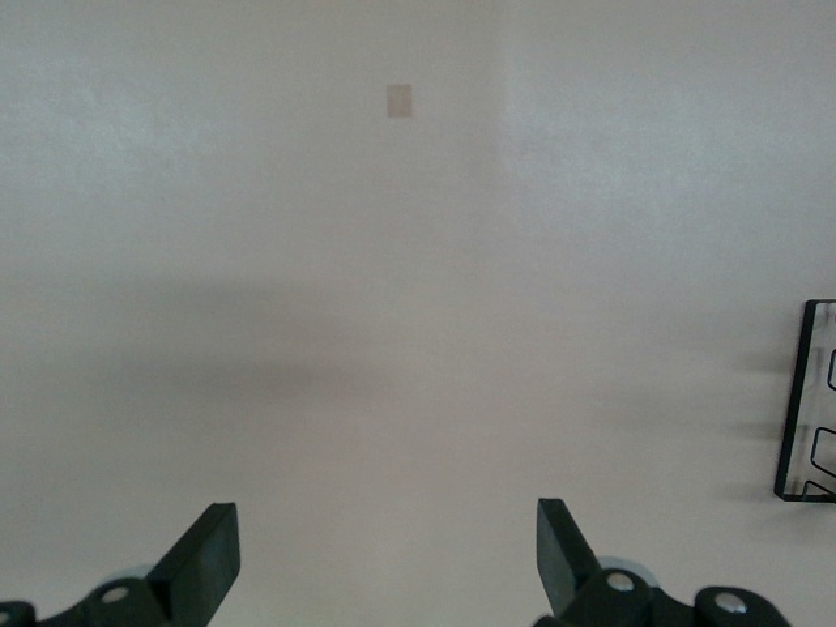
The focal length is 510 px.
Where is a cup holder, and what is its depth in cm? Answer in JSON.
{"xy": [797, 399], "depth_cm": 54.1}
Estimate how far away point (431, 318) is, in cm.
52.2
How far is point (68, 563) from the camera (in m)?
0.577
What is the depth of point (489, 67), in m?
0.473
